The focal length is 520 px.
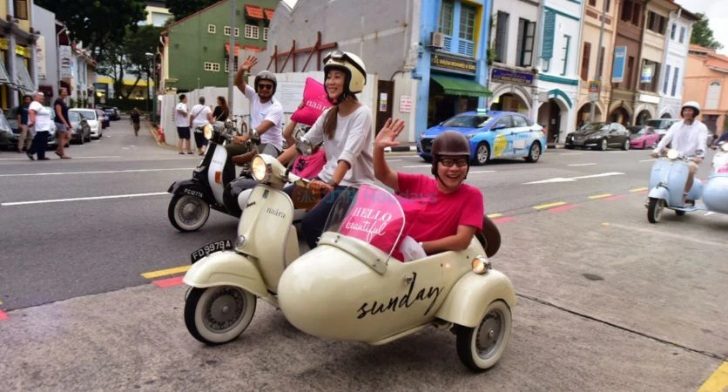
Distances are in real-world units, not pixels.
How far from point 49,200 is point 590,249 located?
7243mm

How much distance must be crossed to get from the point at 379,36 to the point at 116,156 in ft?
44.3

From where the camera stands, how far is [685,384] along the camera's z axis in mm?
3012

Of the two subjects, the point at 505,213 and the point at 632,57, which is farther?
the point at 632,57

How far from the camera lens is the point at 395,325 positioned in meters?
2.78

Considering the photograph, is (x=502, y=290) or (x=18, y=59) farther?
(x=18, y=59)

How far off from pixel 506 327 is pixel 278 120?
371cm

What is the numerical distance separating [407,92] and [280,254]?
65.9ft

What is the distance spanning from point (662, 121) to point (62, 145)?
107ft

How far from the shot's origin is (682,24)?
4119 cm

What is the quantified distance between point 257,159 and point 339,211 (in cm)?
68

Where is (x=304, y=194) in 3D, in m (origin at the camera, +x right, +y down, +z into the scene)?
(-0.44, -0.01, 3.79)

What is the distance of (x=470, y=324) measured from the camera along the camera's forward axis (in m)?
2.82

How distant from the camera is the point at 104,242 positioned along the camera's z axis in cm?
539

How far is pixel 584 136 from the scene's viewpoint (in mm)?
26062

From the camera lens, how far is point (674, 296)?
14.9 ft

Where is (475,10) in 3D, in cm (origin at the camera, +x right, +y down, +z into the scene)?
(546, -908, 2525)

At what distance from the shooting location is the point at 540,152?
1719 cm

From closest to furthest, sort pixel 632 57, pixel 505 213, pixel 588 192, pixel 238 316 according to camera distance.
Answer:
1. pixel 238 316
2. pixel 505 213
3. pixel 588 192
4. pixel 632 57

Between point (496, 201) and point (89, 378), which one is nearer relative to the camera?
point (89, 378)

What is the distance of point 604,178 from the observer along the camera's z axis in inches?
526

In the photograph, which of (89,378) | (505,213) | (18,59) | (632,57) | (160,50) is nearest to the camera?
(89,378)

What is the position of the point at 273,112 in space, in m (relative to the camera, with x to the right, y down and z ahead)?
(-1.02, -0.94, 5.83)
